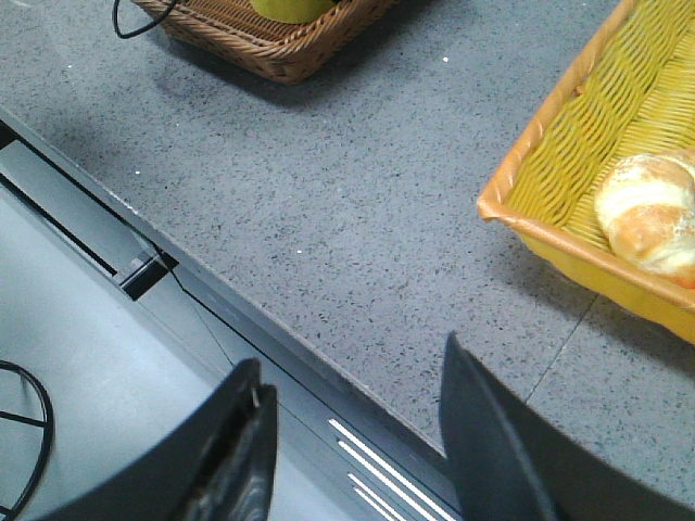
> Horizontally, is the brown wicker basket at 283,53 to the left or right of the gripper in the frame?
left
> Does the yellow basket at 623,100 need moving right or left to be centred horizontally in the frame?
left
> If the gripper moves 76 centimeters straight forward, do its fingertips undershoot the position level with the yellow basket at 623,100? Answer yes or no.
no
